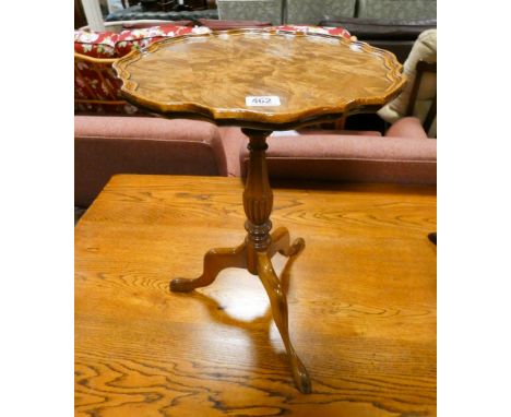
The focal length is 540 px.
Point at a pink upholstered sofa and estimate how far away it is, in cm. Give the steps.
Pixel: (215, 141)
Endpoints: (74, 118), (435, 167)
Span in the image = √((435 − 74)² + (167 − 118)²) = 364 px
Physical span ≈ 110.0 cm
Distance = focal length × physical span ÷ span in the image = 540 × 110.0 ÷ 364 = 163.2 cm
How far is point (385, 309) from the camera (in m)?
1.381
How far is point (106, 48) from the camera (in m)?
1.840
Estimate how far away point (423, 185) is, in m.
1.645
